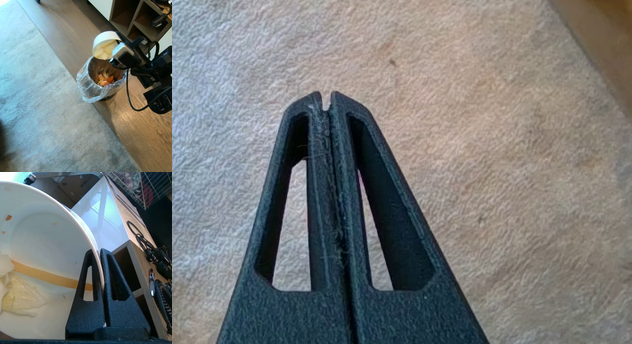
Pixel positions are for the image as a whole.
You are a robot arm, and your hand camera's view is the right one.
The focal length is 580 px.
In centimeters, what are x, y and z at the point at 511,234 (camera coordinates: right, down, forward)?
(12.0, 7.2, 71.6)

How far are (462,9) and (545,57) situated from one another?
11.3cm

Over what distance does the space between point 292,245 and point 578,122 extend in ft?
1.20

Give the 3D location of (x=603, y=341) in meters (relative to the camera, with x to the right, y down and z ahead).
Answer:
(0.220, 0.191, 0.730)

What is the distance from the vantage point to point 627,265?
0.74 metres

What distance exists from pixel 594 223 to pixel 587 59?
0.640 feet

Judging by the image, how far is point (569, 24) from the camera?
75.2cm

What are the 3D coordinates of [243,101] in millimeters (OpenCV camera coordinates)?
(-183, -80, 654)

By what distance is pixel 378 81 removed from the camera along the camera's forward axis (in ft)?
2.27

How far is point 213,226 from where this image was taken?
63.7 centimetres

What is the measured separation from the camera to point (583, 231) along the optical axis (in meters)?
0.73

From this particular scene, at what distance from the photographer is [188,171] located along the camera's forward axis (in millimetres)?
634

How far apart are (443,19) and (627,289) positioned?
0.38m

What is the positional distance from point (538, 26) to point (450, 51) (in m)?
0.11

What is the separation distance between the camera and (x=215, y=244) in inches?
25.06

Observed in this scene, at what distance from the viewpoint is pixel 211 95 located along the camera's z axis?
0.65 meters

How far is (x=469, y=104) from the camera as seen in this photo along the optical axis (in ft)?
2.34

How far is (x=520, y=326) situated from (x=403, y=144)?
0.24 meters
